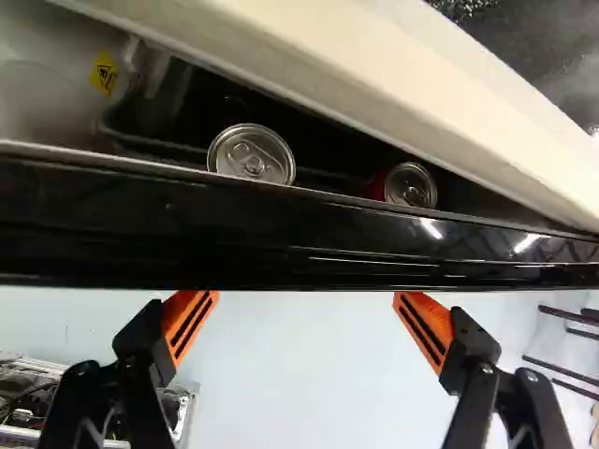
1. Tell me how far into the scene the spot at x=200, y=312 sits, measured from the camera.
Approximately 151 millimeters
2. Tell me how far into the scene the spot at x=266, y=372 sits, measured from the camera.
Approximately 848 millimeters
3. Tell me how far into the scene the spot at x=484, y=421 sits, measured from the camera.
Approximately 80 millimeters
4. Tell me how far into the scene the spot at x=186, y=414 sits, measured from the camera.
Approximately 612 millimeters
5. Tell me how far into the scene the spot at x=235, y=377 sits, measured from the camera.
Approximately 810 millimeters
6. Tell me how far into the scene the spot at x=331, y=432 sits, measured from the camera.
Approximately 927 millimeters
